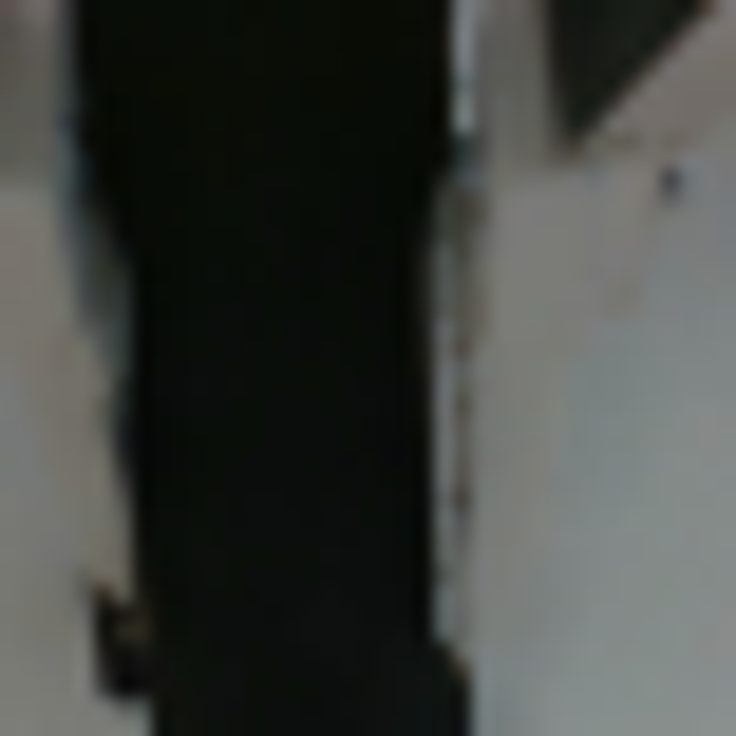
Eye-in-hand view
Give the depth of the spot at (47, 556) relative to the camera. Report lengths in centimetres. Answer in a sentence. Along the camera's viewing axis, the spot at (47, 556) is 37.7 cm out.
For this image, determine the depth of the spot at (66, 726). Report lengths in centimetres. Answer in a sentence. In this image, the depth of the spot at (66, 726) is roughly 40.0 cm.
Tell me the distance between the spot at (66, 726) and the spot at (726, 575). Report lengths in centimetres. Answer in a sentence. The distance from the spot at (66, 726) to the spot at (726, 575) is 13.6 cm.
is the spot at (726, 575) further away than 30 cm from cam yep
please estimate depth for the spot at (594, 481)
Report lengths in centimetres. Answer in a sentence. The spot at (594, 481) appears at a camera distance of 37.5 cm.
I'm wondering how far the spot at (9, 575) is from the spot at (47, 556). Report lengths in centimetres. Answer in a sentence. The distance from the spot at (47, 556) to the spot at (9, 575) is 0.9 cm.
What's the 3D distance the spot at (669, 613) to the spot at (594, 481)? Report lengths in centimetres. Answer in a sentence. Measured in 3D, the distance from the spot at (669, 613) to the spot at (594, 481) is 3.8 cm.
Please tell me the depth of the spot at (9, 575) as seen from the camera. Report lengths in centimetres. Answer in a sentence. The camera sees the spot at (9, 575) at a depth of 37.9 cm.
